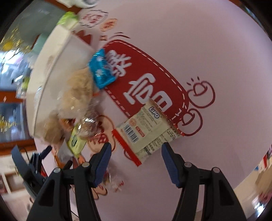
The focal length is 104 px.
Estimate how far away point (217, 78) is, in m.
0.111
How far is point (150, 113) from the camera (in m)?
0.135
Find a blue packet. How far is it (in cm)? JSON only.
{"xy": [102, 71], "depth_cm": 15.8}
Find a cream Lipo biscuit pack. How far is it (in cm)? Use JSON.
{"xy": [149, 129], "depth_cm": 13.5}
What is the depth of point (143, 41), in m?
0.151
